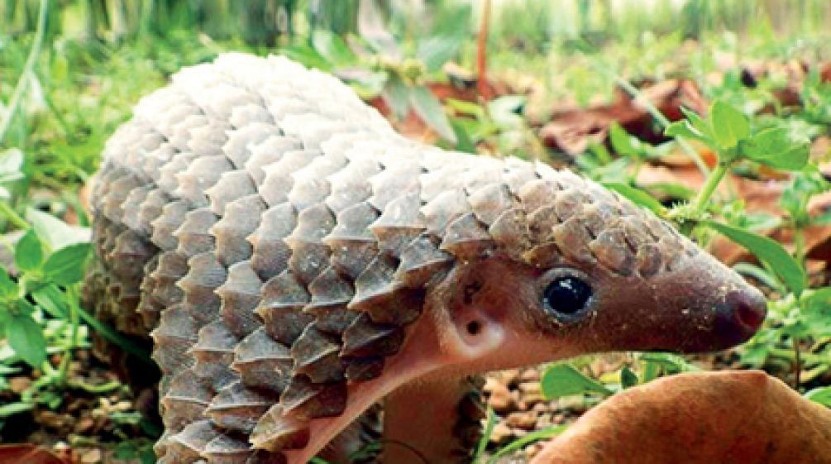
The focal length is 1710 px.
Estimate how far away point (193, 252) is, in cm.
38.8
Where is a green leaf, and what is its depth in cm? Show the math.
Pixel: (767, 255)
Opposite edges: (704, 221), (806, 282)
Size in pixels = √((806 - 704)² + (282 - 221)²) = 119 px
Physical size ≈ 2.9 cm
Distance = focal length × physical size / size in pixels = 1710 × 2.9 / 119 = 41.7 cm
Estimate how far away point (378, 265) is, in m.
0.36
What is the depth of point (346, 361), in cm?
35.8
